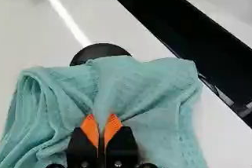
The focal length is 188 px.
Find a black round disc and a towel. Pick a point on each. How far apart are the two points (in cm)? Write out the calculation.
Black round disc: at (99, 53), depth ~ 25.9 cm
Towel: at (54, 107), depth ~ 20.5 cm
Difference in the image plane ~ 8.5 cm
Depth difference = 25.9 - 20.5 = 5.4 cm
Straight-line distance = sqrt(difference in the image plane**2 + depth difference**2) = sqrt(8.5**2 + 5.4**2) = 10.1 cm
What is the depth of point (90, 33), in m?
0.278
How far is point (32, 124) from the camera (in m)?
0.194
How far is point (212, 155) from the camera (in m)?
0.196
